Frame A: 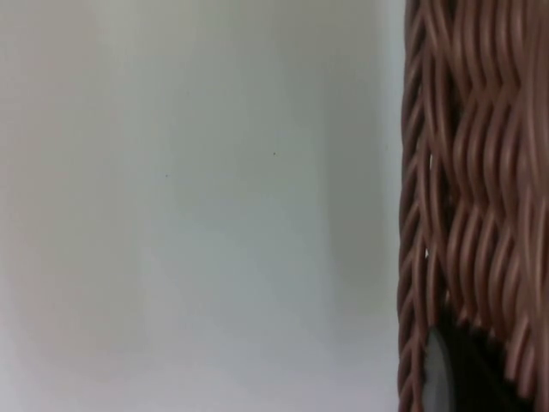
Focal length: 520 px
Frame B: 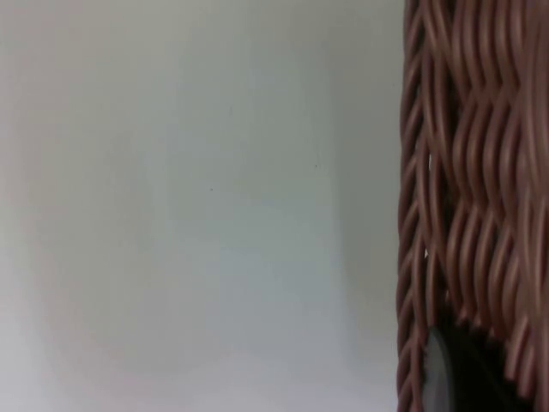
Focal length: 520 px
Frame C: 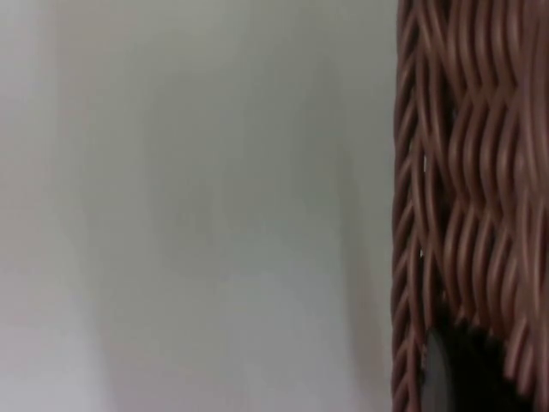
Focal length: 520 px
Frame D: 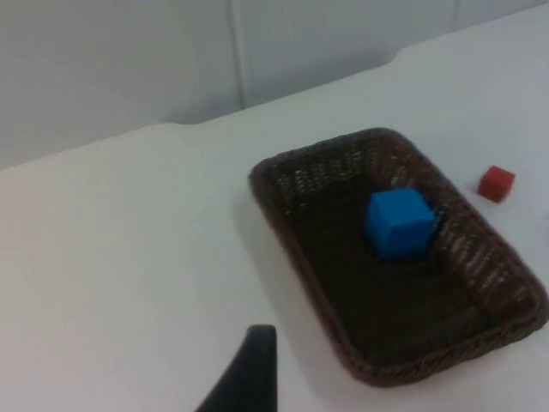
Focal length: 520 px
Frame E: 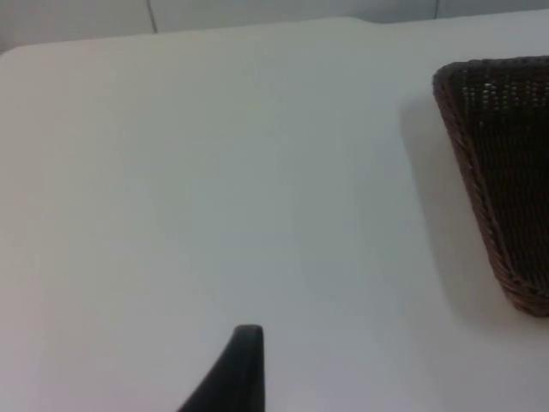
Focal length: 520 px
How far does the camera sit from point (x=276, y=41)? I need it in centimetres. Around 71.0 centimetres.
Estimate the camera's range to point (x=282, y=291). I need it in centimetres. Around 45.5 centimetres.
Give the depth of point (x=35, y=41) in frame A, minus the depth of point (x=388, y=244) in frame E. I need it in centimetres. -26.0 centimetres.
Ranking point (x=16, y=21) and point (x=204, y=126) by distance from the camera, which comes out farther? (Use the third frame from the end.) Point (x=204, y=126).
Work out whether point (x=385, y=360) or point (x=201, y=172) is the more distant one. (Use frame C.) Point (x=385, y=360).
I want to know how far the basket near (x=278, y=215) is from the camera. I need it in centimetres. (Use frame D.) Around 53.0 centimetres.
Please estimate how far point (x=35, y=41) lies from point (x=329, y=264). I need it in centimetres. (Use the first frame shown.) Around 18.6 centimetres.
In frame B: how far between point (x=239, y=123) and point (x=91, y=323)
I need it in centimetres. Around 11.9 centimetres.
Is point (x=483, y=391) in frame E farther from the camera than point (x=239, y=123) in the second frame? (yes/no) Yes.
